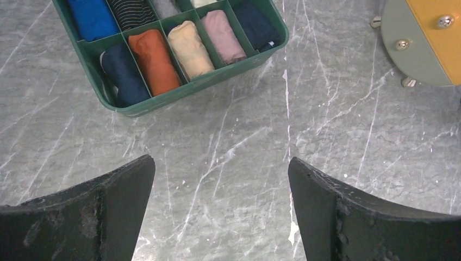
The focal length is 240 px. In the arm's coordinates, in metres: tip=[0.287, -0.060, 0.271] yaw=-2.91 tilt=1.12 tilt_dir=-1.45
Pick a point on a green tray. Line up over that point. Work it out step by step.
Green tray: at (88, 50)
Spot straight below the gripper: (191, 175)
Gap right in the image ≈ -0.161 m
Gap up in the image ≈ 0.174 m
Image right, in the arm's axes = (cos(yaw), sin(yaw)) = (cos(-2.91), sin(-2.91)) = (-0.973, -0.230)
Image up, in the arm's axes = (-sin(yaw), cos(yaw)) = (0.230, -0.973)
Move = gap right × image right + gap up × image up = -0.161 × (-0.973, -0.230) + 0.174 × (0.230, -0.973) = (0.197, -0.132) m
Target = tip + move = (0.287, -0.060) + (0.197, -0.132) = (0.484, -0.192) m
Length of the move = √(0.197² + (-0.132)²) = 0.237 m
Lined up already (within 0.02 m)? 0.237 ≥ 0.02, so no
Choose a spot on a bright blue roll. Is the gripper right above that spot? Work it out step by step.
Bright blue roll: at (93, 18)
Spot straight below the gripper: (191, 175)
Gap right in the image ≈ -0.159 m
Gap up in the image ≈ 0.222 m
Image right, in the arm's axes = (cos(yaw), sin(yaw)) = (cos(-2.91), sin(-2.91)) = (-0.973, -0.230)
Image up, in the arm's axes = (-sin(yaw), cos(yaw)) = (0.230, -0.973)
Move = gap right × image right + gap up × image up = -0.159 × (-0.973, -0.230) + 0.222 × (0.230, -0.973) = (0.206, -0.179) m
Target = tip + move = (0.287, -0.060) + (0.206, -0.179) = (0.493, -0.239) m
Length of the move = √(0.206² + (-0.179)²) = 0.273 m
Lined up (within 0.02 m)? 0.273 ≥ 0.02, so no
